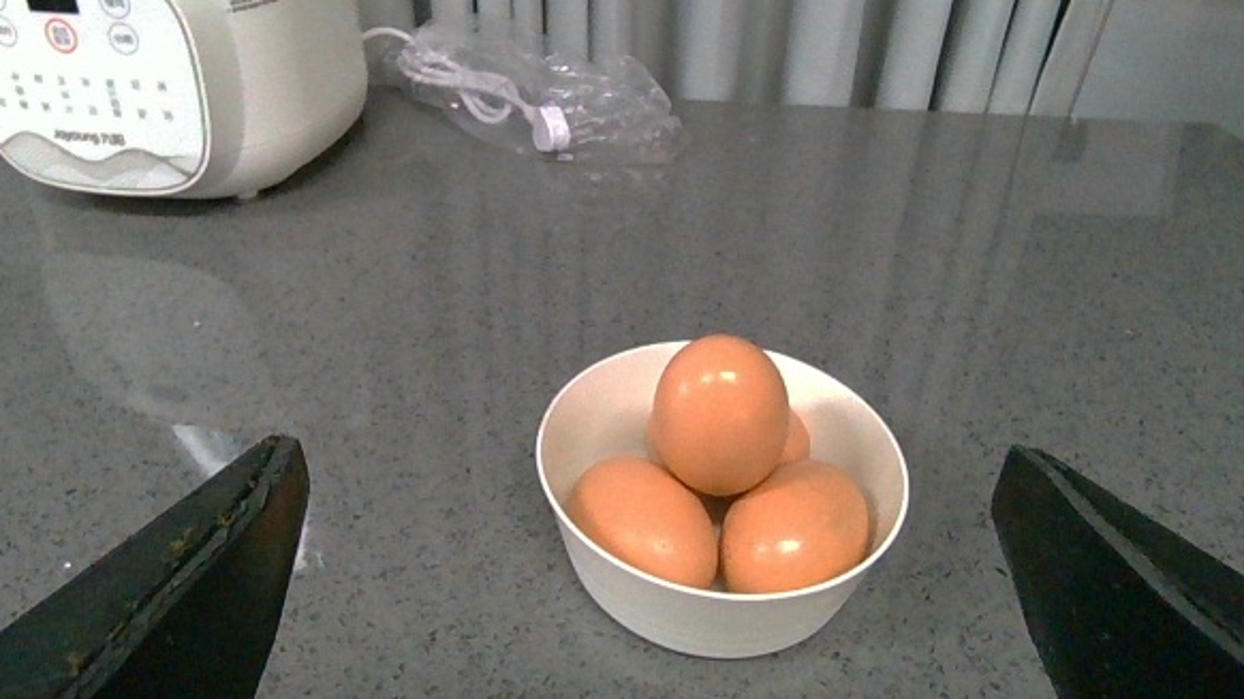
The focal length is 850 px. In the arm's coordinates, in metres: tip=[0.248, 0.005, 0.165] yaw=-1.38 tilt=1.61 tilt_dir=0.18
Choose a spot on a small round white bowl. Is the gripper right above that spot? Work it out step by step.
Small round white bowl: at (721, 620)
Spot straight below the gripper: below the picture
Offset right in the picture ≈ 0.031 m
Offset up in the picture ≈ 0.087 m
Picture right, in the arm's axes = (cos(yaw), sin(yaw)) = (cos(-1.38), sin(-1.38)) = (0.190, -0.982)
Picture up, in the arm's axes = (-sin(yaw), cos(yaw)) = (0.982, 0.190)
Move = offset right × picture right + offset up × picture up = 0.031 × (0.190, -0.982) + 0.087 × (0.982, 0.190) = (0.091, -0.014) m
Target = tip + move = (0.248, 0.005) + (0.091, -0.014) = (0.339, -0.009) m
Distance to move = √(0.091² + (-0.014)²) = 0.092 m
Lined up (within 0.02 m)? 0.092 ≥ 0.02, so no
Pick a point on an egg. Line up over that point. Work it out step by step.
Egg: at (717, 415)
Spot straight below the gripper: below the picture
Offset right in the picture ≈ 0.033 m
Offset up in the picture ≈ 0.125 m
Picture right, in the arm's axes = (cos(yaw), sin(yaw)) = (cos(-1.38), sin(-1.38)) = (0.190, -0.982)
Picture up, in the arm's axes = (-sin(yaw), cos(yaw)) = (0.982, 0.190)
Move = offset right × picture right + offset up × picture up = 0.033 × (0.190, -0.982) + 0.125 × (0.982, 0.190) = (0.129, -0.009) m
Target = tip + move = (0.248, 0.005) + (0.129, -0.009) = (0.377, -0.004) m
Distance to move = √(0.129² + (-0.009)²) = 0.129 m
Lined up before the move (within 0.02 m)? 0.129 ≥ 0.02, so no
